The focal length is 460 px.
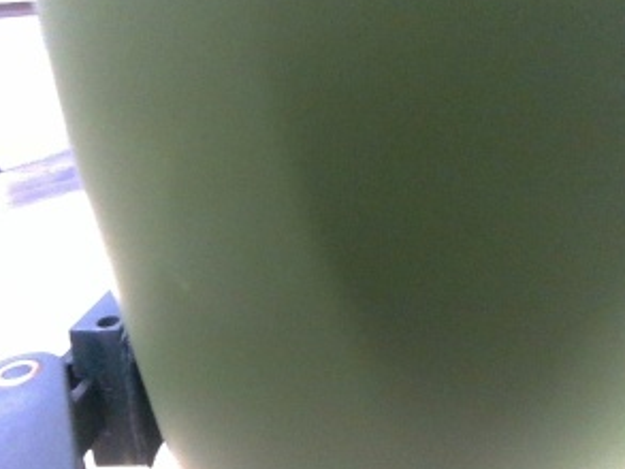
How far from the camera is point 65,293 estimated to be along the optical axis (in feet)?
1.030

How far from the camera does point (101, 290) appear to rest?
1.035 ft

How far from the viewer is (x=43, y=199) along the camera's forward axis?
66.22 inches

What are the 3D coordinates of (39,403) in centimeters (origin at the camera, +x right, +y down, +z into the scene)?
(-3.7, 2.3, 6.5)

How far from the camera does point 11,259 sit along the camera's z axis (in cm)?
34.9

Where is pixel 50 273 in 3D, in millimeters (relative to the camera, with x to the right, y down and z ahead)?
(-184, 28, 332)

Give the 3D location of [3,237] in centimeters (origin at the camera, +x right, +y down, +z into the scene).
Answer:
(-24.3, 0.2, 37.3)

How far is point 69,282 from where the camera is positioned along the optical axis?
12.75 inches

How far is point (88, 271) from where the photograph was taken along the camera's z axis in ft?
1.096

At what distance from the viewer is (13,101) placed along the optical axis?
135.2 centimetres

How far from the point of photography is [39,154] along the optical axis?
199.7cm

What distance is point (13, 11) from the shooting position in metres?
1.241
